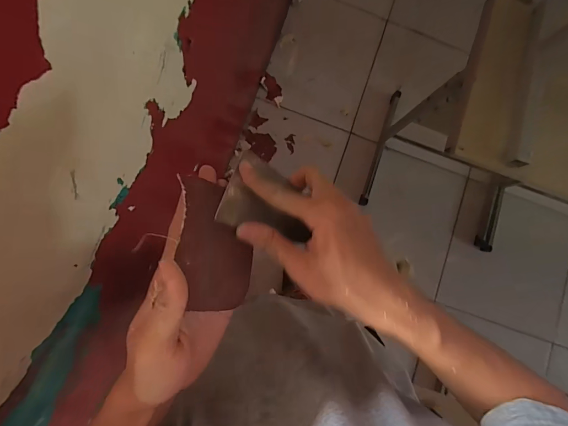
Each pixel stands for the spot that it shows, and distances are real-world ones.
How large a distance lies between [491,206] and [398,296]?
60.71 inches

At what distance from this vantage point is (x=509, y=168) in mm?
832

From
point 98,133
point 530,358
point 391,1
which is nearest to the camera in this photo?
point 98,133

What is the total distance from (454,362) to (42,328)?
46.4 cm

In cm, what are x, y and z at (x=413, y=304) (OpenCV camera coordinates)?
(10.2, 7.2, 26.5)

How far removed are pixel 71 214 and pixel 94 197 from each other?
4.6cm

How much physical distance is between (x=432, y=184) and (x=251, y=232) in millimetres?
1478

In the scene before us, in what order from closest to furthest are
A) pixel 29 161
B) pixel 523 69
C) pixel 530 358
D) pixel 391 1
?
pixel 29 161
pixel 523 69
pixel 530 358
pixel 391 1

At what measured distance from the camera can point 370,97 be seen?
5.321 feet

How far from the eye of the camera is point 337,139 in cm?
156.9

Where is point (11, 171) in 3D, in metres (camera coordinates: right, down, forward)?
(-0.225, -0.034, 0.278)

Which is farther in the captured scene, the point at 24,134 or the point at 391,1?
the point at 391,1

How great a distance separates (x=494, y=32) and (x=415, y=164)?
712 mm

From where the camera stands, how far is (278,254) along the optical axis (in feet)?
0.86

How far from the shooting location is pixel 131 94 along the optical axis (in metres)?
0.43

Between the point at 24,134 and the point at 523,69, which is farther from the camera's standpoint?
the point at 523,69

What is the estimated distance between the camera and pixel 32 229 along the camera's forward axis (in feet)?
1.09

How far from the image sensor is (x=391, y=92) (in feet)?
5.29

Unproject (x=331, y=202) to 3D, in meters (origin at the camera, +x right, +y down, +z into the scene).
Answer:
(0.036, -0.008, 0.256)

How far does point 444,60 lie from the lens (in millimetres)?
1579

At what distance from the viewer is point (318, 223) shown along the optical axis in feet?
0.84

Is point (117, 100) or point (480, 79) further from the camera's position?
point (480, 79)

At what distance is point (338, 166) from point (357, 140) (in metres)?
0.15
